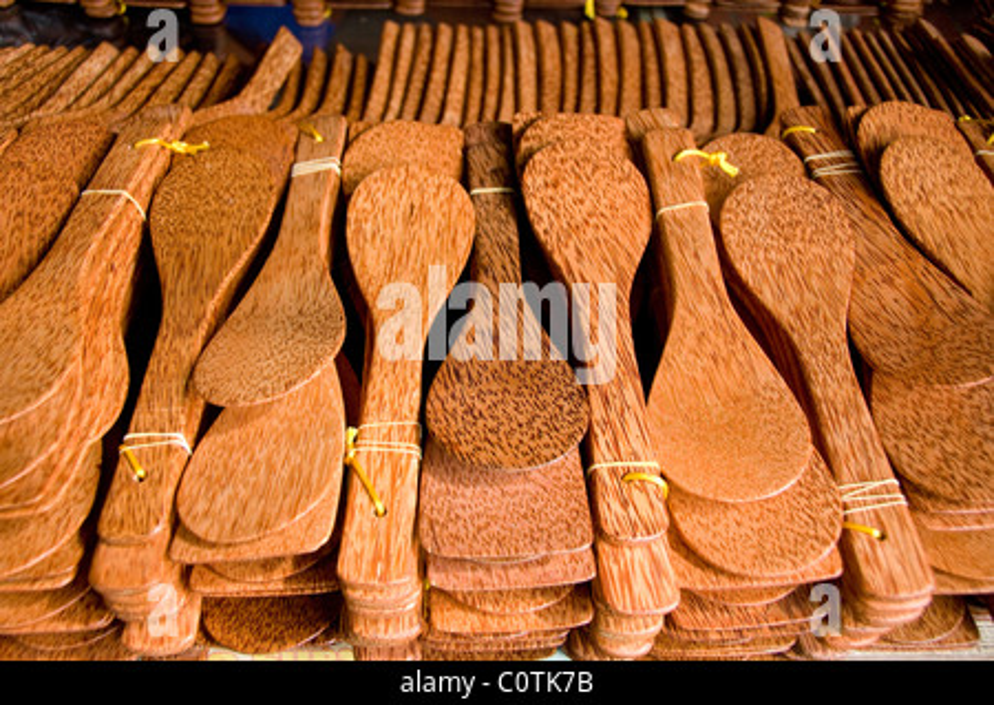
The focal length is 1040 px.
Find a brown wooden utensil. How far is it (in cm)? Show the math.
Pixel: (392, 379)
Edge pixels: (374, 582), (414, 166)
Size in the image = sqrt((414 - 374)**2 + (582 - 166)**2) = 418 px
Physical size ~ 19.2 cm
Depth = focal length * physical size / size in the image = 1040 * 19.2 / 418 = 47.8 cm
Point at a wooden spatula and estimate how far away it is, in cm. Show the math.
Pixel: (813, 328)
Edge pixels: (765, 177), (902, 597)
Size in the image = sqrt((902 - 765)**2 + (597 - 177)**2) = 442 px
Physical size ~ 20.9 cm
Depth = focal length * physical size / size in the image = 1040 * 20.9 / 442 = 49.2 cm
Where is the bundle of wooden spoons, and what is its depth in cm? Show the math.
Pixel: (619, 434)
Edge pixels: (579, 133), (641, 650)
Size in the image = sqrt((641 - 579)**2 + (650 - 133)**2) = 521 px
Physical size ~ 23.7 cm
Depth = focal length * physical size / size in the image = 1040 * 23.7 / 521 = 47.3 cm
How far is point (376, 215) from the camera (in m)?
0.51
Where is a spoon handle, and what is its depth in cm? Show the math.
Pixel: (860, 474)
Edge pixels: (809, 330), (904, 597)
Size in the image = sqrt((904 - 809)**2 + (597 - 330)**2) = 283 px
Physical size ~ 12.2 cm
Depth = focal length * physical size / size in the image = 1040 * 12.2 / 283 = 44.8 cm
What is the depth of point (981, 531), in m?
0.46
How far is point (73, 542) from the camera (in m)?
0.43
